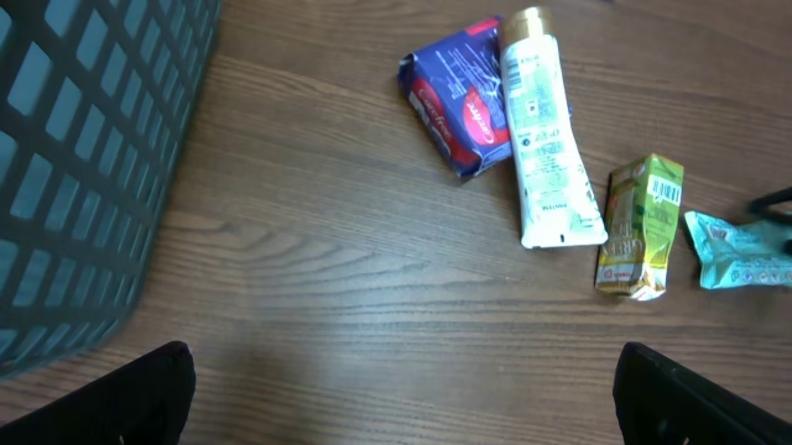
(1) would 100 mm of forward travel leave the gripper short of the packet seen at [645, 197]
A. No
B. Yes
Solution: B
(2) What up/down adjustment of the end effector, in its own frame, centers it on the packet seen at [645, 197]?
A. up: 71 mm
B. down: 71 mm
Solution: B
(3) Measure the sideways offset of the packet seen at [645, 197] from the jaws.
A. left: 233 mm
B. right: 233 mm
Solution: B
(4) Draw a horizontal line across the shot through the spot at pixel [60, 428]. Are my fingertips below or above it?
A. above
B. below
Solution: A
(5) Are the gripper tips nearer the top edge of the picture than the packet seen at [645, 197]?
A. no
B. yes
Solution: A
